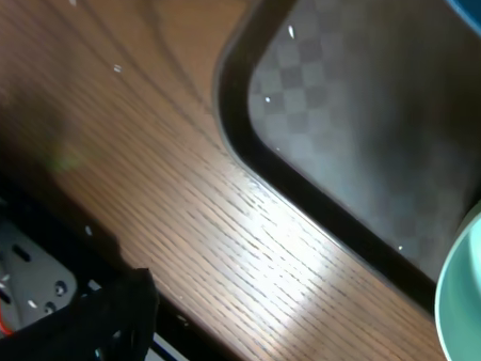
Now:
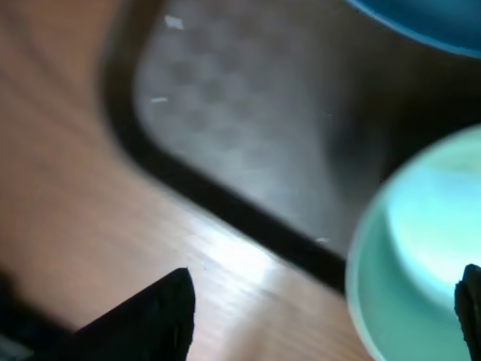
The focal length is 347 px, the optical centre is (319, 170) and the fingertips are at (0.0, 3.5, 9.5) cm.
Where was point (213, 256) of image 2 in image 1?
[291, 248]
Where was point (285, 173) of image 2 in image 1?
[371, 179]
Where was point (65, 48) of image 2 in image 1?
[192, 47]
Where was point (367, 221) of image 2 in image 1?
[456, 243]
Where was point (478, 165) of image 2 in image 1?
out of view
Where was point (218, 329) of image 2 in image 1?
[285, 316]
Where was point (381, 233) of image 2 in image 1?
[463, 253]
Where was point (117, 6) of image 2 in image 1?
[242, 14]
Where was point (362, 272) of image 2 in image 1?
[443, 290]
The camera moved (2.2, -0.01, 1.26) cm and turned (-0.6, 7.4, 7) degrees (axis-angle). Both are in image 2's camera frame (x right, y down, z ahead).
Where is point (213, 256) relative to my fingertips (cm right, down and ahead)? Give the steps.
Same point in image 1: (291, 248)
Lens distortion: small
With the camera's turn undone = (291, 248) rotated by (0.6, -7.4, -7) degrees = (255, 251)
Parallax in x = 255 − 213 = 42 px
Pixels from centre = 255 − 319 = -64 px
Depth = (focal length × move right − pixels from centre × move ahead) ÷ parallax = (347 × 2.2 − (-64) × 1.26) ÷ 42 = (763.4 − (-80.64)) ÷ 42 = 844.04 ÷ 42 = 20.1 cm
Right of the camera = (x − centre x) × depth ÷ focal length = (213 − 319) × 20.1 ÷ 347 = -6.1 cm
Down from the camera = (y − centre y) × depth ÷ focal length = (256 − 170) × 20.1 ÷ 347 = 5.0 cm
From the fingertips = (right, down, depth) − fingertips = (-6.1, 5.0, 20.1) − (0.0, 3.5, 9.5) = (-6.1, 1.5, 10.6) cm
Is that point where the fingertips would close? no
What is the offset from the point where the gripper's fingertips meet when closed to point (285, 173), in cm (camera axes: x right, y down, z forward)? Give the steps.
Same point in image 1: (371, 179)
Lens distortion: small
With the camera's turn undone = (371, 179) rotated by (0.6, -7.4, -7) degrees = (326, 172)
Parallax in x = 326 − 285 = 41 px
Pixels from centre = 326 − 319 = 7 px
Depth = (focal length × move right − pixels from centre × move ahead) ÷ parallax = (347 × 2.2 − 7 × 1.26) ÷ 41 = (763.4 − 8.82) ÷ 41 = 754.58 ÷ 41 = 18.4 cm
Right of the camera = (x − centre x) × depth ÷ focal length = (285 − 319) × 18.4 ÷ 347 = -1.8 cm
Down from the camera = (y − centre y) × depth ÷ focal length = (173 − 170) × 18.4 ÷ 347 = 0.2 cm
From the fingertips = (right, down, depth) − fingertips = (-1.8, 0.2, 18.4) − (0.0, 3.5, 9.5) = (-1.8, -3.3, 8.9) cm
Is that point where the fingertips would close? no
